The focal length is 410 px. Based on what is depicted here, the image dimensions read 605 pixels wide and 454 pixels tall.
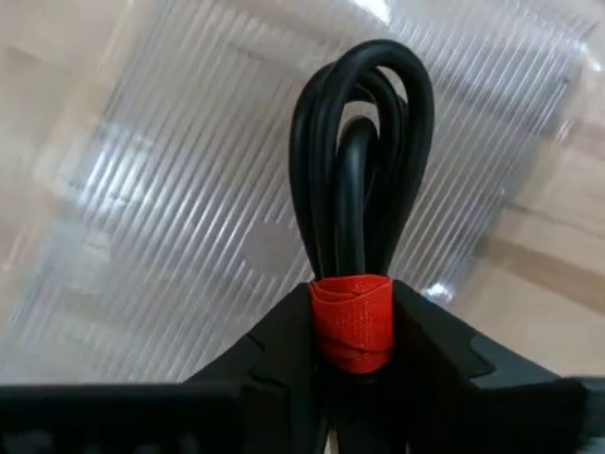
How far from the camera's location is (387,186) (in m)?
0.101

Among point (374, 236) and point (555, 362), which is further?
point (555, 362)

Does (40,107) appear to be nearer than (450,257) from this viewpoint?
No

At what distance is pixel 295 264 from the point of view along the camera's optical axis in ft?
0.452

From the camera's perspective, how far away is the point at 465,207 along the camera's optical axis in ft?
0.414

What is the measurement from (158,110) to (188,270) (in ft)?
0.191

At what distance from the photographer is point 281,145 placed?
13.7 centimetres

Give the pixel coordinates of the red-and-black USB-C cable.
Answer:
(358, 164)

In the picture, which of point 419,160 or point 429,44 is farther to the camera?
point 429,44

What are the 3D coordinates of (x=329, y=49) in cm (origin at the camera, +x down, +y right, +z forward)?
(-5.8, 0.9, 13.3)

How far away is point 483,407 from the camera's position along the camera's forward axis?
0.053 metres

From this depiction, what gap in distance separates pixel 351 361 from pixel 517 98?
0.312 feet

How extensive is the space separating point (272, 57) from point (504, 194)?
87mm

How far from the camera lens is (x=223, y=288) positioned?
5.66 inches

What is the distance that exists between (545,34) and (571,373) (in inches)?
4.08

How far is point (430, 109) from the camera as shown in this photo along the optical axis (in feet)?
0.334

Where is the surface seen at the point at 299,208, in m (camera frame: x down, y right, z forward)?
(-0.004, -0.001, 0.099)

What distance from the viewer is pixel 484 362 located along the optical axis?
0.062m
